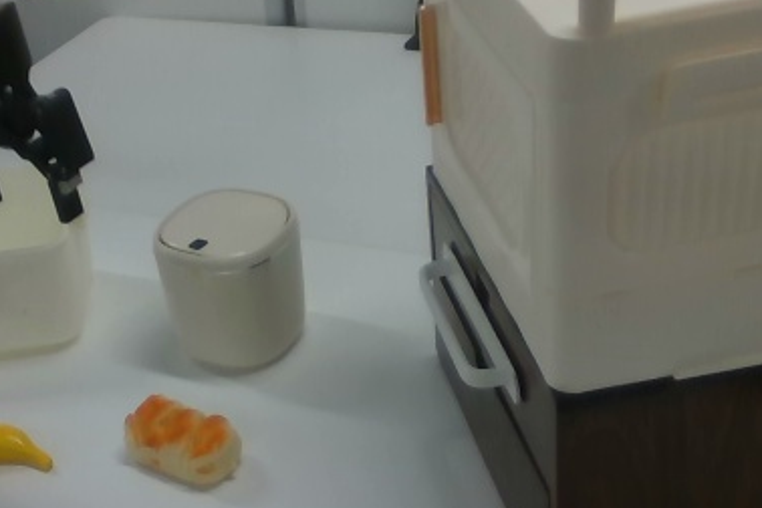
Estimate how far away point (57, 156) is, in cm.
89.0
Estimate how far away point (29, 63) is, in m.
0.898
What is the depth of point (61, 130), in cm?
88.2
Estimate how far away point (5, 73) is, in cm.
87.7
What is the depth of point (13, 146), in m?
0.905
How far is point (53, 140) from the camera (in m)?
0.882
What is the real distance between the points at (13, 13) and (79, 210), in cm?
15.3
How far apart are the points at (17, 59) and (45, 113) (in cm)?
4.8
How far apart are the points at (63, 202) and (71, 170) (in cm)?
4.0
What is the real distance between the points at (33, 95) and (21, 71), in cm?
2.0
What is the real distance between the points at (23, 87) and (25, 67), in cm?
1.5
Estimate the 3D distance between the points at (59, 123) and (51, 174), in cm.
4.3
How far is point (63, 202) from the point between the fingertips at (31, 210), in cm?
5.2
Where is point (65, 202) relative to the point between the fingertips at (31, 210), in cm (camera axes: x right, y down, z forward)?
3.3, -0.3, -4.2
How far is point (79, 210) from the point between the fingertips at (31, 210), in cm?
5.5
